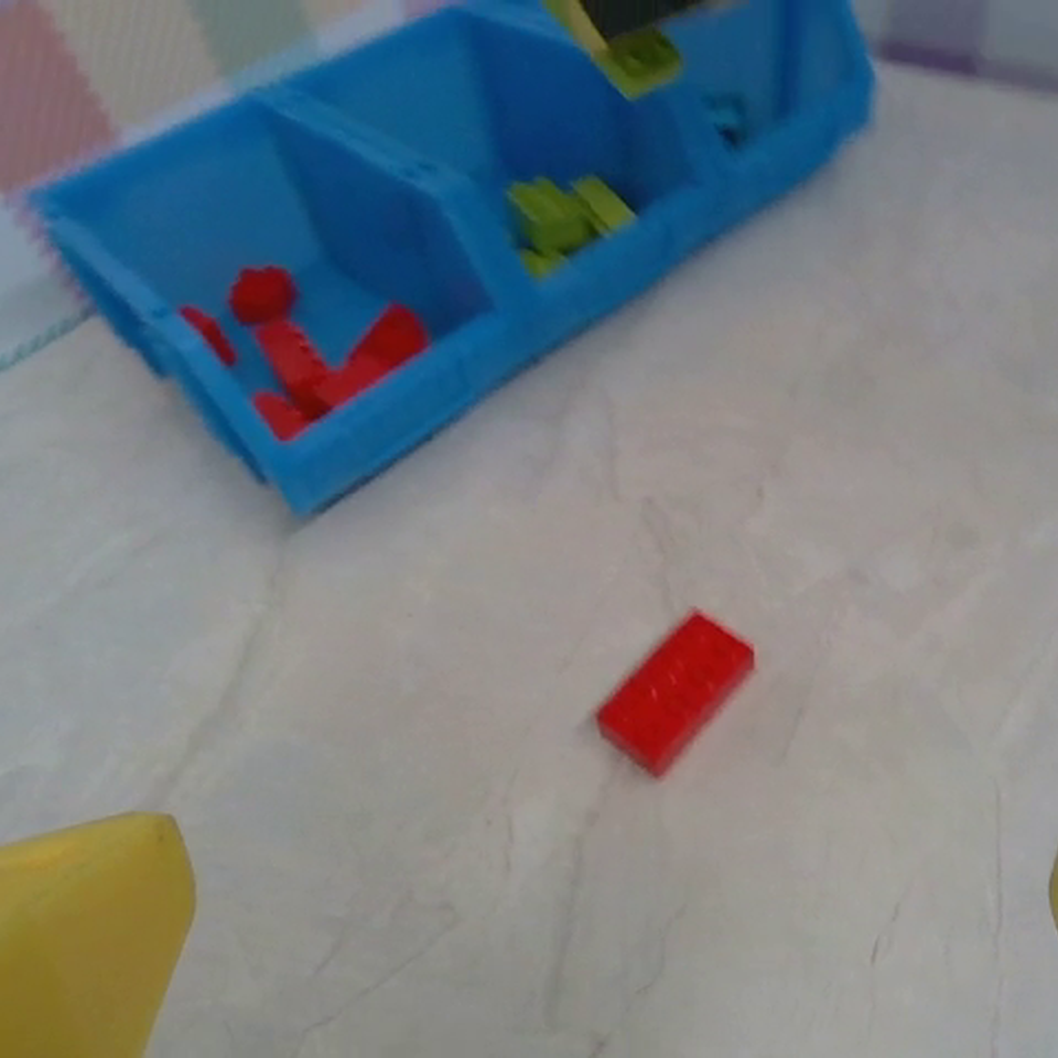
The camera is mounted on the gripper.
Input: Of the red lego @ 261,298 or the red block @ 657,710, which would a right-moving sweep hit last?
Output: the red block
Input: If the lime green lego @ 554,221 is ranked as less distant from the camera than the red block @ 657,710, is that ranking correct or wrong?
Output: wrong
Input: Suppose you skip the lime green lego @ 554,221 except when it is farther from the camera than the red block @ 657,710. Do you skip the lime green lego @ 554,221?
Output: no
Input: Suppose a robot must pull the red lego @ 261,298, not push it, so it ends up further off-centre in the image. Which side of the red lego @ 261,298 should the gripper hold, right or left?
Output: left
